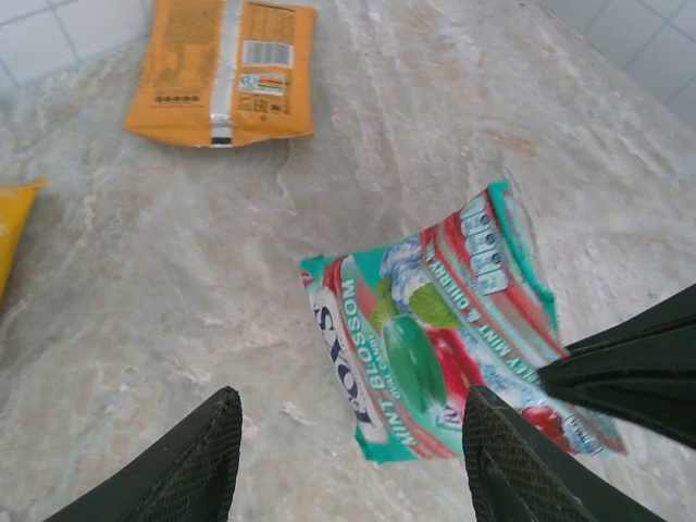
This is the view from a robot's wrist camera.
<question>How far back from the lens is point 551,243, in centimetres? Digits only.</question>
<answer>37.3</answer>
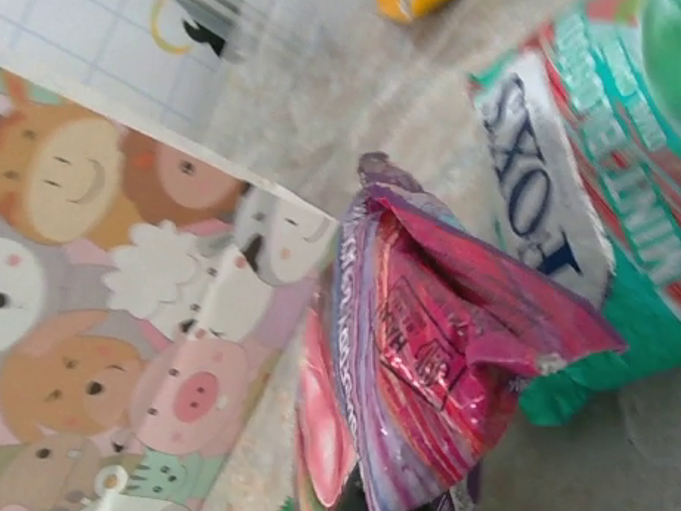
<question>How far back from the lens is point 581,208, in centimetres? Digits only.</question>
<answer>14.7</answer>
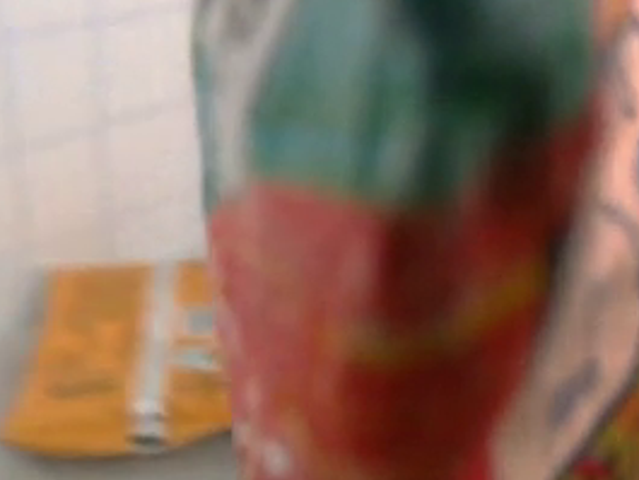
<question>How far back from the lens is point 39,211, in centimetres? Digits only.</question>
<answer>68.1</answer>
